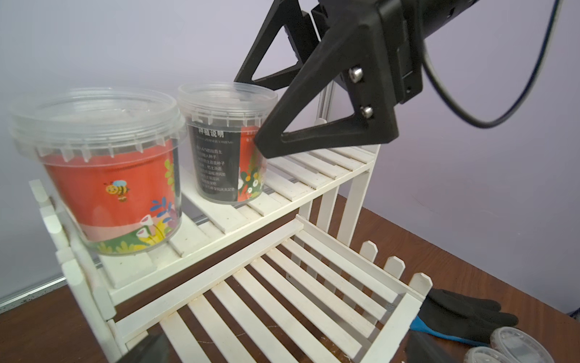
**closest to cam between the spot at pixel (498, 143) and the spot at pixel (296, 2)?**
the spot at pixel (296, 2)

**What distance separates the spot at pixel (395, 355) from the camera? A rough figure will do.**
37 centimeters

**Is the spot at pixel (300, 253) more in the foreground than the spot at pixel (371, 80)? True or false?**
false

